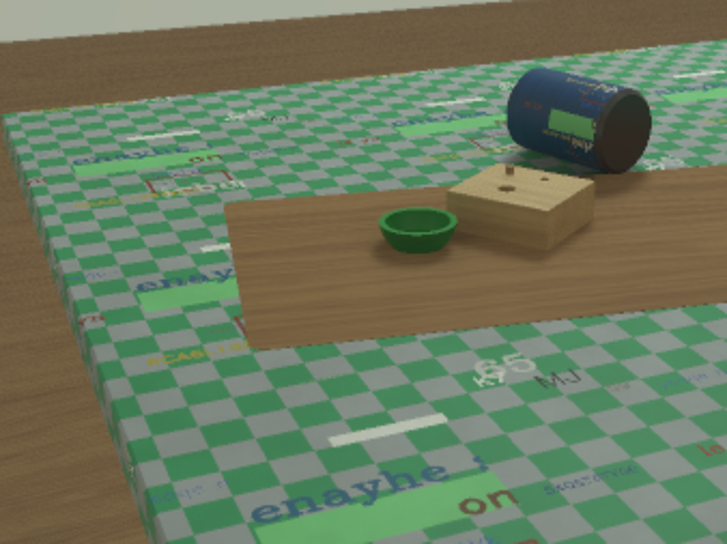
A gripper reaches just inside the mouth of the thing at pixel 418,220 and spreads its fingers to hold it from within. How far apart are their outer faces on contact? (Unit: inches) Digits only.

1.9

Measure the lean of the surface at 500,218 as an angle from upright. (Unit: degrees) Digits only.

0

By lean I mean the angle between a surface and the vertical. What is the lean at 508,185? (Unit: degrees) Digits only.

89

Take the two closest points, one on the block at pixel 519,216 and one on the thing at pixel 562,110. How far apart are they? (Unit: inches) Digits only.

3.0

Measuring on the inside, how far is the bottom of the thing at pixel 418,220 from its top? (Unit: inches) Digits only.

0.5

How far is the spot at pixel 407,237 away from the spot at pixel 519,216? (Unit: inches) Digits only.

3.3

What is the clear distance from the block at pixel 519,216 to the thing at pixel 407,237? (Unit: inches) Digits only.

0.3

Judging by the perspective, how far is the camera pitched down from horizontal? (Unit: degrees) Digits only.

23

